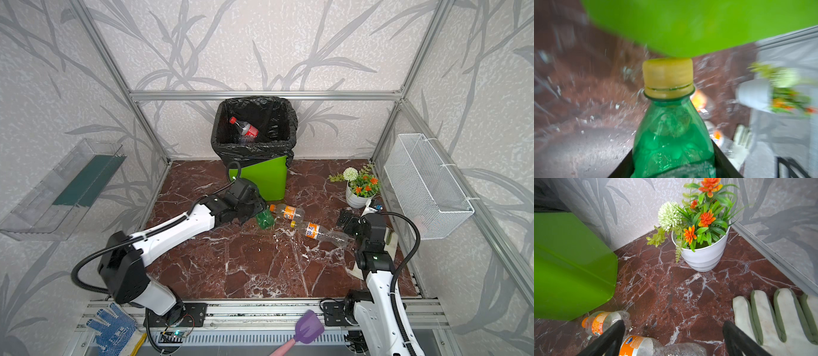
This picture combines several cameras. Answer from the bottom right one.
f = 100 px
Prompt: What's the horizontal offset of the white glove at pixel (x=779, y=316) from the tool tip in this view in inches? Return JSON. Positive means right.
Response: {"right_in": 7.7}

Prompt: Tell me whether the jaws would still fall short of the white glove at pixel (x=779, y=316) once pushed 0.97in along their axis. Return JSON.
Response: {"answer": true}

